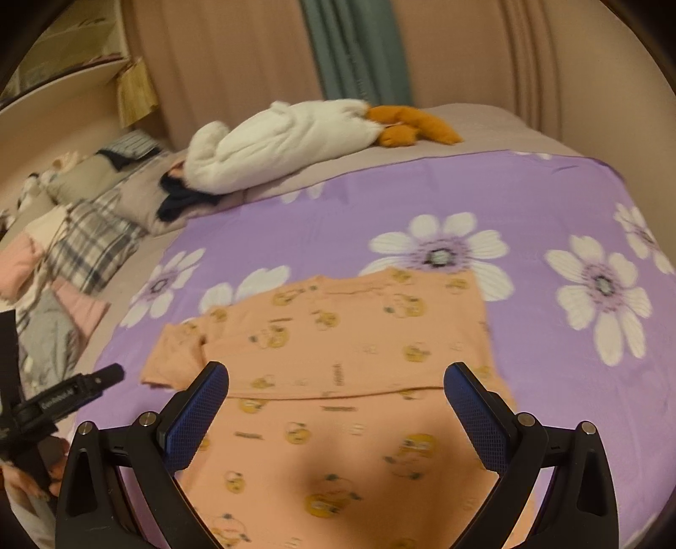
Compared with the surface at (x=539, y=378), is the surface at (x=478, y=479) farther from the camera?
No
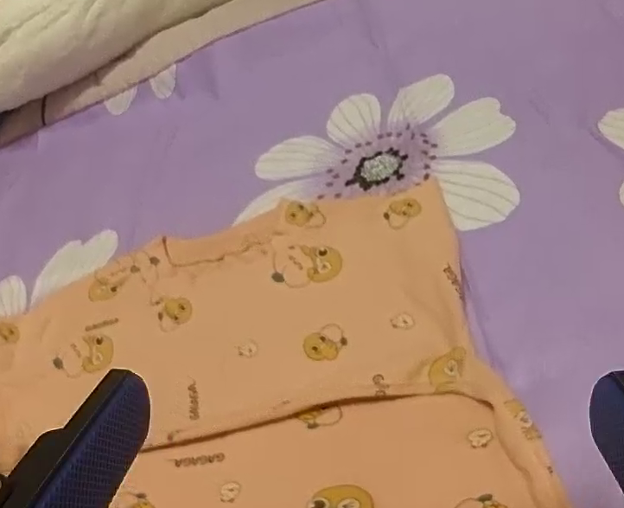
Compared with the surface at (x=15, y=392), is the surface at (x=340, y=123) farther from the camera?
Yes
